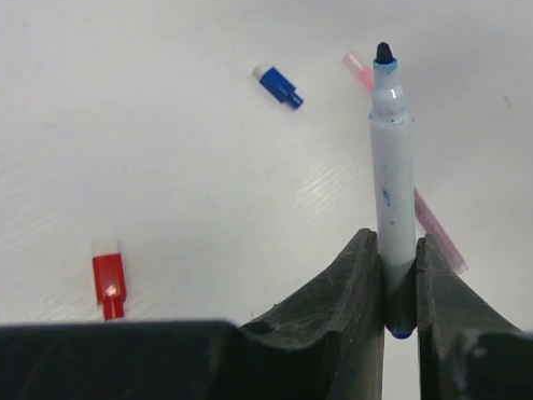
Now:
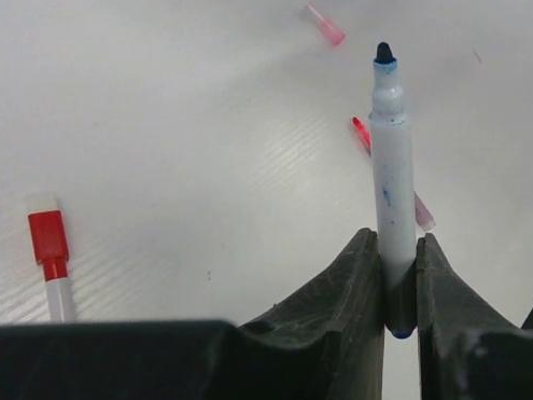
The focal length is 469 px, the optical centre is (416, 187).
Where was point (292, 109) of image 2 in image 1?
[332, 154]
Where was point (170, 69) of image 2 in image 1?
[222, 118]
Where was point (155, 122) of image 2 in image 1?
[207, 168]
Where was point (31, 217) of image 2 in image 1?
[95, 259]
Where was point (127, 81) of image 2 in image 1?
[183, 129]
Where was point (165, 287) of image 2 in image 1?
hidden
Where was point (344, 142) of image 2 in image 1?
hidden
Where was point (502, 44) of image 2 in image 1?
[531, 88]
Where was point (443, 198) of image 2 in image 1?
[473, 242]
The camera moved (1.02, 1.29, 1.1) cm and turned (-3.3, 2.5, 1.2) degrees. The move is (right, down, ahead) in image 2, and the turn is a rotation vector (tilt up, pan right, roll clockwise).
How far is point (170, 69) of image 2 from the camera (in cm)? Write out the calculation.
Same point in image 1: (222, 118)
Lens distortion: small
Without the rotation = (222, 118) rotated by (3.3, -2.5, -1.2) degrees = (194, 93)
Parallax in x = 194 - 170 = 24 px
Pixels from centre = 194 - 416 = -222 px
Depth = (focal length · move right - pixels from centre · move ahead) / parallax = (469 · 1.02 - (-222) · 1.1) / 24 = (478.38 - (-244.2)) / 24 = 722.58 / 24 = 30.1 cm
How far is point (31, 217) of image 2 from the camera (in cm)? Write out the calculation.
Same point in image 1: (95, 259)
Lens distortion: too large to triangulate
Depth by eye ≈ 22.3 cm
